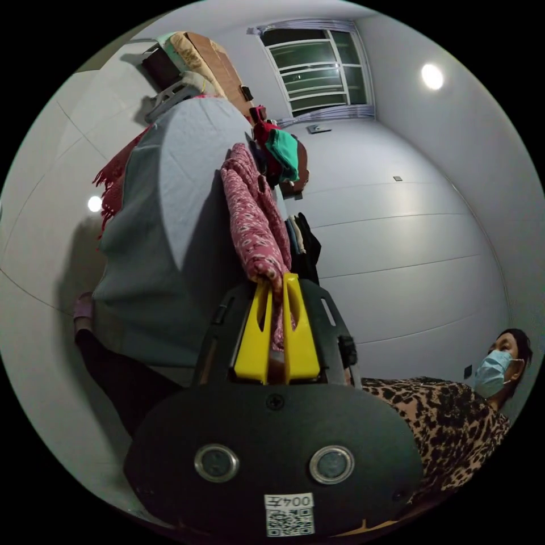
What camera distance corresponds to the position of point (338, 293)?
138.4cm

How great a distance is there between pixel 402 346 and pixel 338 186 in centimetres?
197.3

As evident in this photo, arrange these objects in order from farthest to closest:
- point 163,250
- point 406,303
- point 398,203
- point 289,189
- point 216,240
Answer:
point 289,189 > point 398,203 > point 406,303 > point 216,240 > point 163,250

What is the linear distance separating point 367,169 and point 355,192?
24.16 inches

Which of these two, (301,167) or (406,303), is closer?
(406,303)

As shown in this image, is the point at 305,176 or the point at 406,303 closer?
the point at 406,303

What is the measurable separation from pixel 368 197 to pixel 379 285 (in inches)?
43.75

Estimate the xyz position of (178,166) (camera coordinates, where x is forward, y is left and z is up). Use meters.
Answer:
(0.262, 0.211, 0.246)

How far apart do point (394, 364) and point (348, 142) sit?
3474 millimetres

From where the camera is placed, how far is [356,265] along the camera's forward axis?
4.612 ft

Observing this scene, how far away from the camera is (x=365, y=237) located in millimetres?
1467

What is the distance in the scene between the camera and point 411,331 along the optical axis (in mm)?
1039

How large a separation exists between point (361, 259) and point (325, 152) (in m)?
2.151

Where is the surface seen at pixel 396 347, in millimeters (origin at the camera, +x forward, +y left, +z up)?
(1057, -1034, -577)

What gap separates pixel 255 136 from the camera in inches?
27.42

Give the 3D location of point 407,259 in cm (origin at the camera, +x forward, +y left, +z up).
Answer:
(123.3, -129.0, 19.3)

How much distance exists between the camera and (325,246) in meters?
1.576

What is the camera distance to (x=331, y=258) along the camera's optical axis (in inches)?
59.66

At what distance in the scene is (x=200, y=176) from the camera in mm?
337

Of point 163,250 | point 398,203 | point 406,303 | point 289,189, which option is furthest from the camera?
point 289,189

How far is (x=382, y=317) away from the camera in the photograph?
118.1 cm

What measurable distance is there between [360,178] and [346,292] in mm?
1628

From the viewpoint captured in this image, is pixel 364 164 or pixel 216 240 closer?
pixel 216 240
